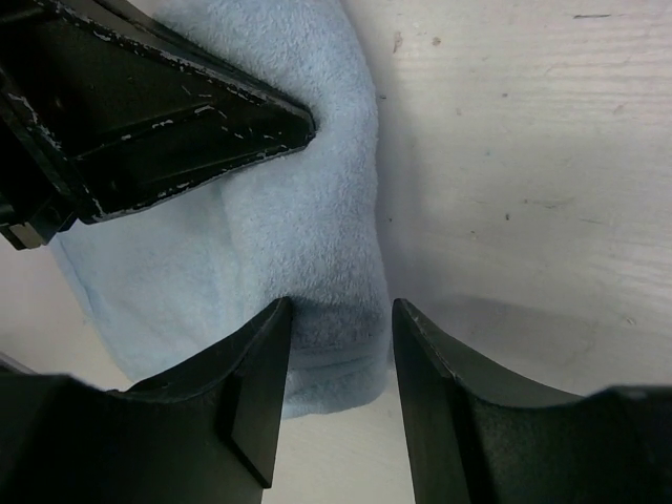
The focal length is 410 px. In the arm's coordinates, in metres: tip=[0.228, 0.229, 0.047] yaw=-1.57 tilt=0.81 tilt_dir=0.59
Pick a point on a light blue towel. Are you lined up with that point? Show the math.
Light blue towel: at (169, 277)
Spot straight below the gripper: (340, 308)
Gap right in the image ≈ -0.116 m
Gap up in the image ≈ -0.009 m (as if seen from straight overhead; perspective puts the point's pixel above the landing spot)
Image right, in the arm's axes = (cos(yaw), sin(yaw)) = (cos(-1.57), sin(-1.57)) = (0.001, -1.000)
Image up, in the arm's axes = (-sin(yaw), cos(yaw)) = (1.000, 0.001)
Move = gap right × image right + gap up × image up = -0.116 × (0.001, -1.000) + (-0.009) × (1.000, 0.001) = (-0.009, 0.116) m
Goal = tip + move = (0.228, 0.229) + (-0.009, 0.116) = (0.219, 0.345) m
Distance to move = √((-0.009)² + 0.116²) = 0.116 m
Lined up (within 0.02 m)? 0.116 ≥ 0.02, so no
